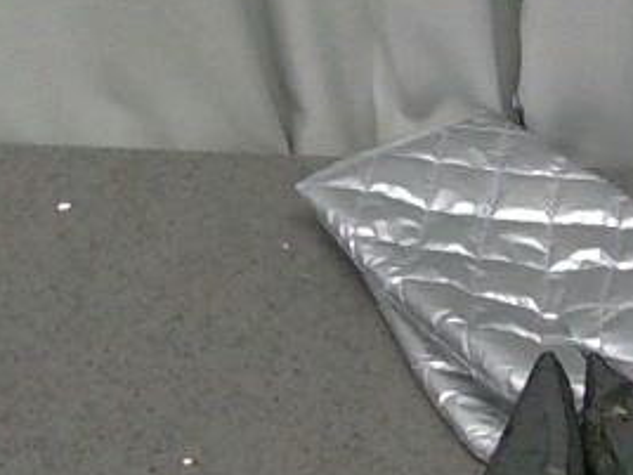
Prompt: Estimate the true distance between point (190,173) and point (294,46). Tell me briefly.
Response: The distance of point (190,173) from point (294,46) is about 10.8 cm.

Prompt: What is the distance between the camera and point (190,173)? Answer in a sentence.
Response: Seen from the camera, point (190,173) lies at a depth of 63.7 cm.

Prompt: Need depth of point (433,22) from the camera. Answer in a sentence.
Response: The distance between the camera and point (433,22) comes out to 56.9 cm.

Prompt: How far is point (584,280) from where the picture was taken? Tell me briefly.
Response: Along the camera's viewing axis, point (584,280) is 47.3 cm out.

Prompt: How far is point (584,280) from point (357,244)? Answer in a sentence.
Response: Point (357,244) lies at a distance from point (584,280) of about 12.2 cm.

